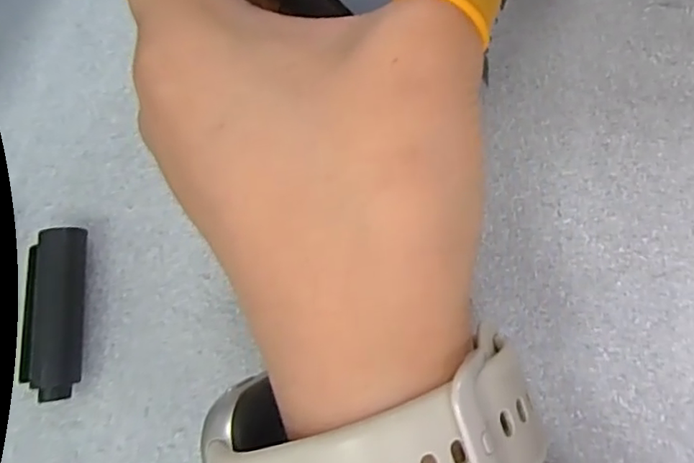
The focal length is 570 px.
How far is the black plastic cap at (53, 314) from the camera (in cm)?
15.8
